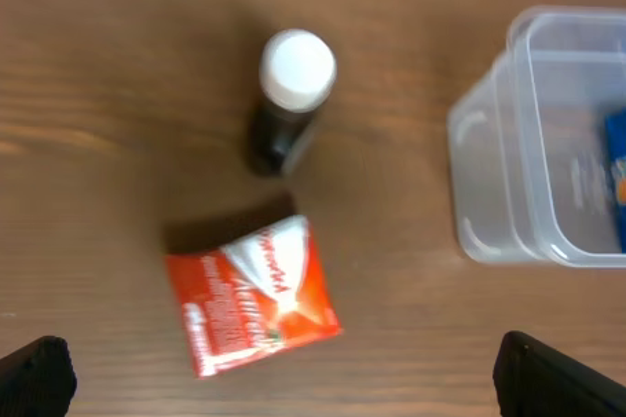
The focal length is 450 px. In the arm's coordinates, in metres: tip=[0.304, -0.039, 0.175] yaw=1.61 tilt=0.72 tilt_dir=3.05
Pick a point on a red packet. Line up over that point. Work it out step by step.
Red packet: at (252, 293)
Where the gripper would land: (239, 333)
Gap right in the picture ≈ 0.006 m
Gap up in the picture ≈ 0.021 m
Picture right, in the arm's axes = (cos(yaw), sin(yaw)) = (cos(1.61), sin(1.61)) = (-0.039, 0.999)
Picture up, in the arm's axes = (-sin(yaw), cos(yaw)) = (-0.999, -0.039)
Move = gap right · picture right + gap up · picture up = 0.006 · (-0.039, 0.999) + 0.021 · (-0.999, -0.039) = (-0.021, 0.005) m
New position = tip + move = (0.304, -0.039) + (-0.021, 0.005) = (0.283, -0.034) m
Length of the move = √((-0.021)² + 0.005²) = 0.022 m
Lined up before moving (within 0.02 m)? 0.022 ≥ 0.02, so no
